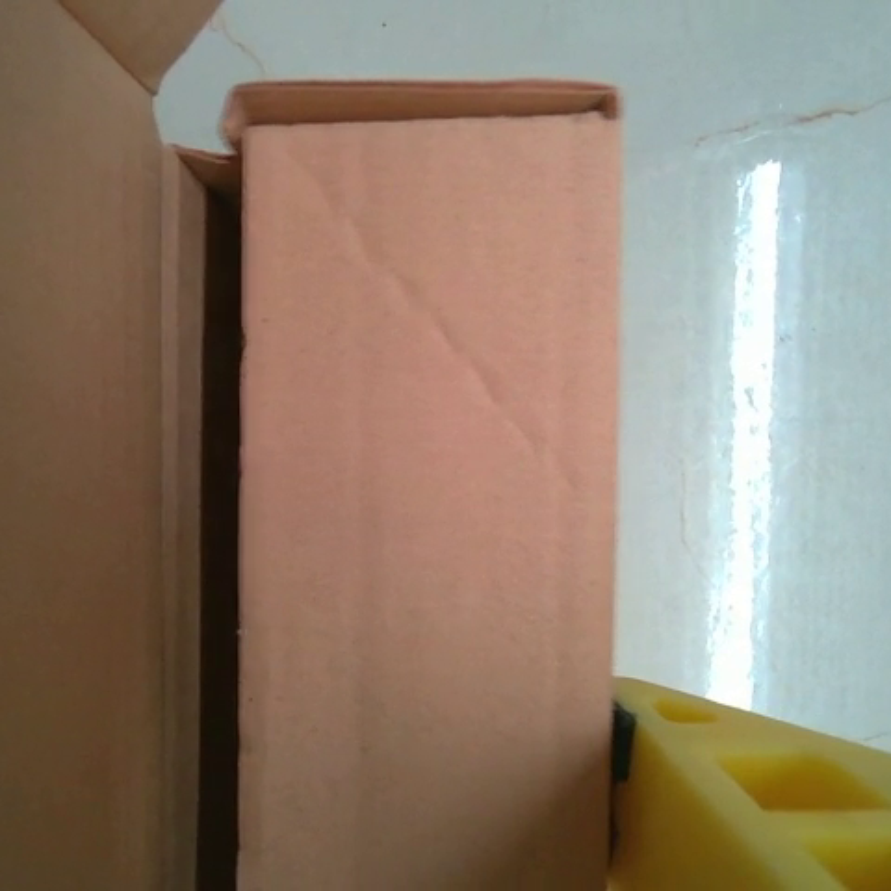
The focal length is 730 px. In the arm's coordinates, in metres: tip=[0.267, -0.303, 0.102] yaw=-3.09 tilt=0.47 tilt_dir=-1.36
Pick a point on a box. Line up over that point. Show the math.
Box: pixel (281, 687)
Going straight down, the gripper lands at: (362, 716)
Error right in the image ≈ -0.006 m
Error up in the image ≈ 0.011 m
Image right, in the arm's axes = (cos(yaw), sin(yaw)) = (cos(-3.09), sin(-3.09)) = (-0.999, -0.052)
Image up, in the arm's axes = (-sin(yaw), cos(yaw)) = (0.052, -0.999)
Move = error right · image right + error up · image up = -0.006 · (-0.999, -0.052) + 0.011 · (0.052, -0.999) = (0.007, -0.011) m
Target = tip + move = (0.267, -0.303) + (0.007, -0.011) = (0.274, -0.314) m
Length of the move = √(0.007² + (-0.011)²) = 0.013 m
Already lined up (within 0.02 m)? 0.013 < 0.02, so yes
